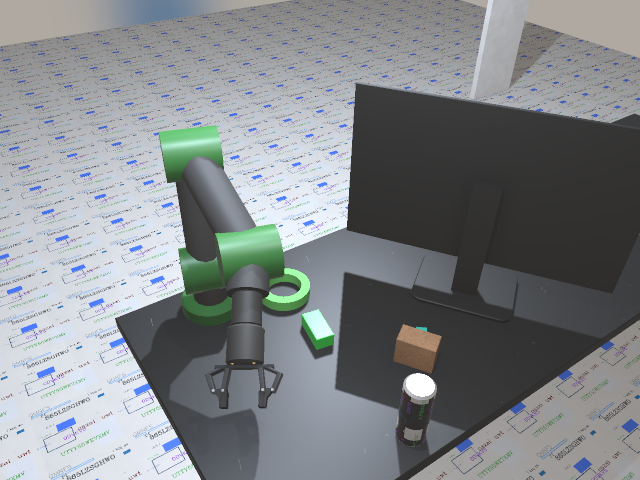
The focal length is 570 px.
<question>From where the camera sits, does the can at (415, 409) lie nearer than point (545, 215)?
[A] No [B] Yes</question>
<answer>B</answer>
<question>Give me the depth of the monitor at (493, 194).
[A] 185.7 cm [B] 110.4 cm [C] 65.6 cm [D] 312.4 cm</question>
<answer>B</answer>
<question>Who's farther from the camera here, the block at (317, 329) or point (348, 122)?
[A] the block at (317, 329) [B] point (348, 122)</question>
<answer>B</answer>
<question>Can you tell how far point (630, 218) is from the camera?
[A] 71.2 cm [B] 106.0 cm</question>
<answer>B</answer>
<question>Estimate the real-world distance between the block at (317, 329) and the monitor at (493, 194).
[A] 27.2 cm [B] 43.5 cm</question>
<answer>B</answer>
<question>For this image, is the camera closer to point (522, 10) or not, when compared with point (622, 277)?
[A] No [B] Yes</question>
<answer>A</answer>
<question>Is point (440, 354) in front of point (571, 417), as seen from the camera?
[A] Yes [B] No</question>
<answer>A</answer>
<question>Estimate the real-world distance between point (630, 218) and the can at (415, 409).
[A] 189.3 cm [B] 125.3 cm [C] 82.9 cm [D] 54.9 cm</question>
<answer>D</answer>
